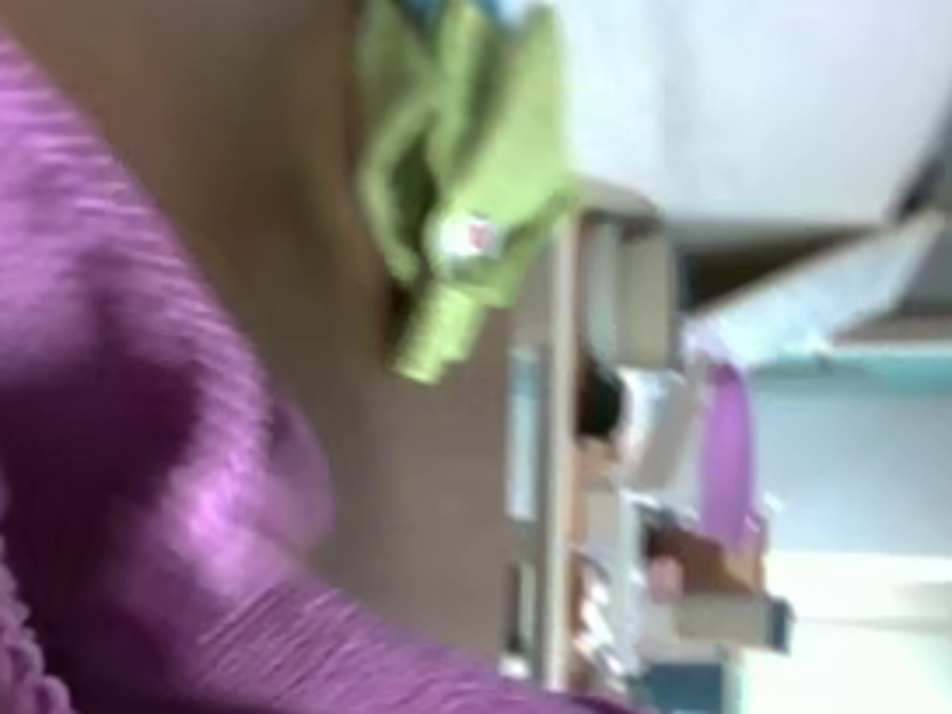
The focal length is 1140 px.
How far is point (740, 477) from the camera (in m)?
1.83
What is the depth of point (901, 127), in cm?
110.3
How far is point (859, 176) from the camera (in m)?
1.24
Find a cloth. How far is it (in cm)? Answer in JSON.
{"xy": [463, 155], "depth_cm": 53.8}
